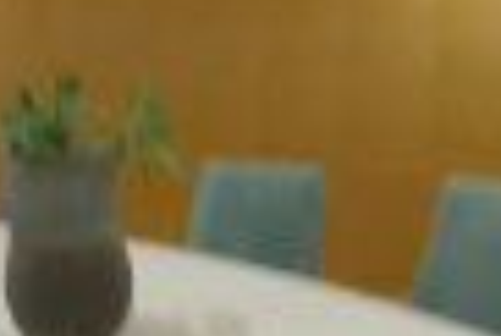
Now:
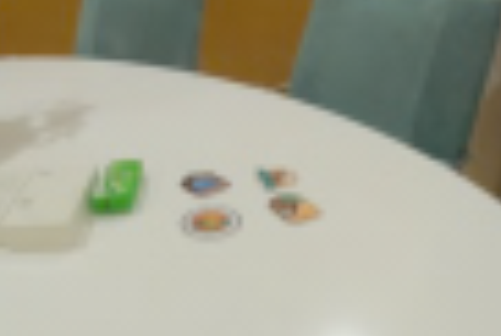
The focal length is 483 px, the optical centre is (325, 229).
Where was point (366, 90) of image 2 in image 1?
[488, 305]
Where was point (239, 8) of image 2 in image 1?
[332, 208]
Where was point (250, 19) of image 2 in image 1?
[343, 220]
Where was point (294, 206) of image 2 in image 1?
out of view
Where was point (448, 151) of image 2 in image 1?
out of view
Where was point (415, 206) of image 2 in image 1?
out of view
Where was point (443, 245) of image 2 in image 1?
out of view
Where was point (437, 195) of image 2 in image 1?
out of view
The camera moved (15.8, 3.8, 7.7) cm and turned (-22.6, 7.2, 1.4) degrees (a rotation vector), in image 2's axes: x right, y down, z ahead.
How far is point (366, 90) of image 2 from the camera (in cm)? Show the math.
Same point in image 1: (488, 305)
Lens distortion: too large to triangulate
Estimated depth ≈ 105.2 cm
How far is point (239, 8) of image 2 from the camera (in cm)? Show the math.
Same point in image 1: (332, 208)
Lens distortion: too large to triangulate
Estimated depth ≈ 234.3 cm
